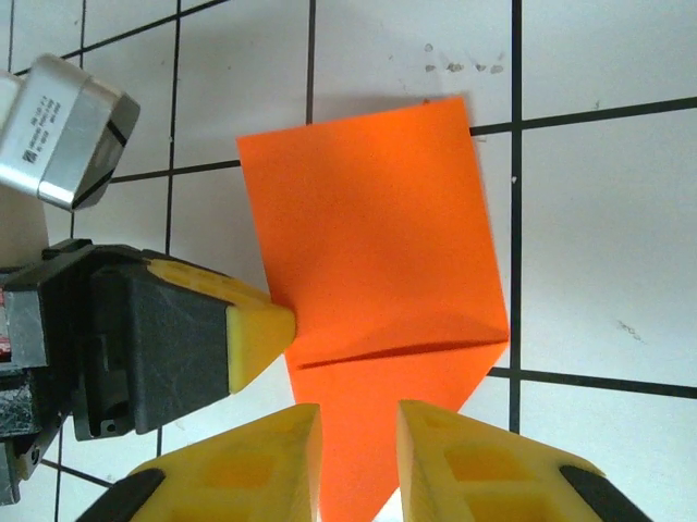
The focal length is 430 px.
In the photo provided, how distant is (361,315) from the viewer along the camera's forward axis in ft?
0.617

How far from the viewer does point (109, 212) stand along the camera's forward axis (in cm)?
28.9

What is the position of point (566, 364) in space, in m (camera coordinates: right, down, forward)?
(0.083, 0.038, 0.162)

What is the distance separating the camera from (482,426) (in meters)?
0.076

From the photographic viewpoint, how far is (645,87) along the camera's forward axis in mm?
156

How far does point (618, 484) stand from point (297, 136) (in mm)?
187

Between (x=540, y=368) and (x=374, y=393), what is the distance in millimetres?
69

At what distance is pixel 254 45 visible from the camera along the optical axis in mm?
239

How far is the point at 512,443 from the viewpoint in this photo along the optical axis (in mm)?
70

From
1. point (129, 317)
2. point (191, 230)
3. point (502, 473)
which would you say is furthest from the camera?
point (191, 230)

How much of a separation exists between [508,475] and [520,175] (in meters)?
0.135

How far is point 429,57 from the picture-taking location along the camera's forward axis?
19.3 centimetres

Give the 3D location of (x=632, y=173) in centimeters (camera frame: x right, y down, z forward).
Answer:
(10.4, -3.4, 15.6)

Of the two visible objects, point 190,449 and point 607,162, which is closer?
point 190,449

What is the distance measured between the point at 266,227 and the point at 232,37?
129mm

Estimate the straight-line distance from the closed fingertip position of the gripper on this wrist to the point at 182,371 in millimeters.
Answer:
84

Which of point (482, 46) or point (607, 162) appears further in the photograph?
point (482, 46)

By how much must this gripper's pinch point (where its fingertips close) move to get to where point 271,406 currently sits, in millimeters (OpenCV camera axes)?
(-42, 38, 129)

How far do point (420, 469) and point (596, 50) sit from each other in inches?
6.79

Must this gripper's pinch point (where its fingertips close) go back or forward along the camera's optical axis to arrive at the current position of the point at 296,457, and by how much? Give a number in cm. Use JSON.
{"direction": "back", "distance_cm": 2.6}

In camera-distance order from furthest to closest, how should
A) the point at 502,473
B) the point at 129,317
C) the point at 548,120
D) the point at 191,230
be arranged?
the point at 191,230
the point at 548,120
the point at 129,317
the point at 502,473

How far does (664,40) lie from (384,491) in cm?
20.9

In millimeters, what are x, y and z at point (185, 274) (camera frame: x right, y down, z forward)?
(-64, 3, 169)

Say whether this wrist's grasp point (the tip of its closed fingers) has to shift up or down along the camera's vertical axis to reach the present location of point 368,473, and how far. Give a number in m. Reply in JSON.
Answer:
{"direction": "down", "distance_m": 0.059}

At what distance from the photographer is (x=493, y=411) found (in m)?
0.173

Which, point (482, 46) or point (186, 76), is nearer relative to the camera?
point (482, 46)

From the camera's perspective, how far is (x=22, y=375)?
119 millimetres
